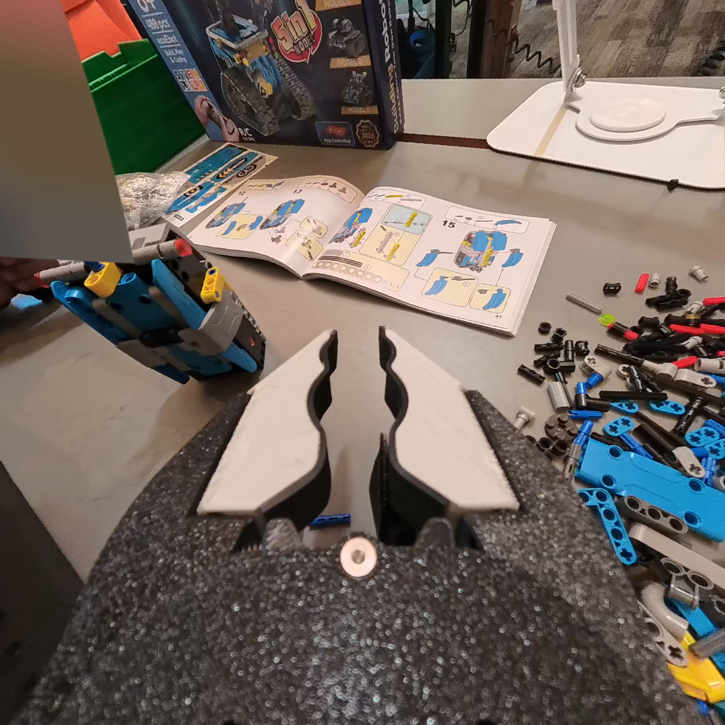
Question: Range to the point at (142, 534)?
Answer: I'd estimate 5.8 cm.

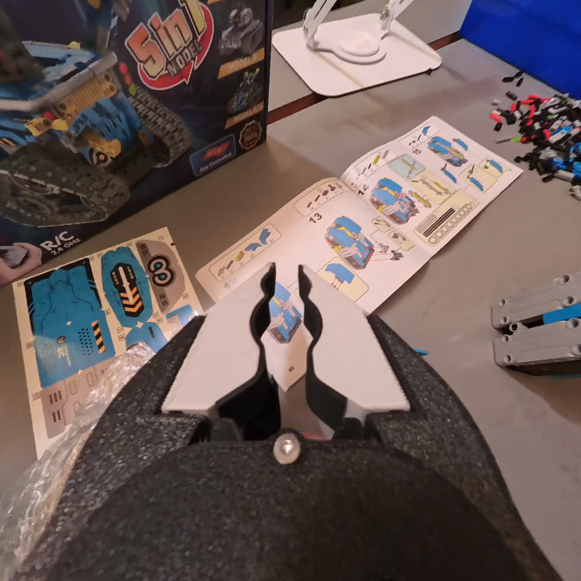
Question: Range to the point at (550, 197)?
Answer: I'd estimate 27.8 cm.

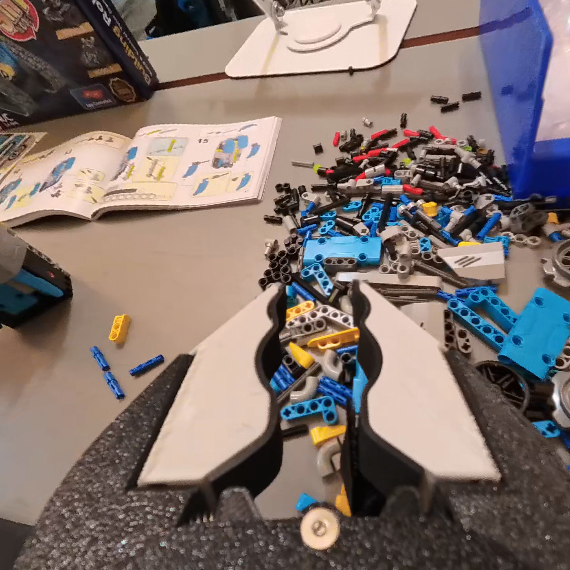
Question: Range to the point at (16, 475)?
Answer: I'd estimate 22.6 cm.

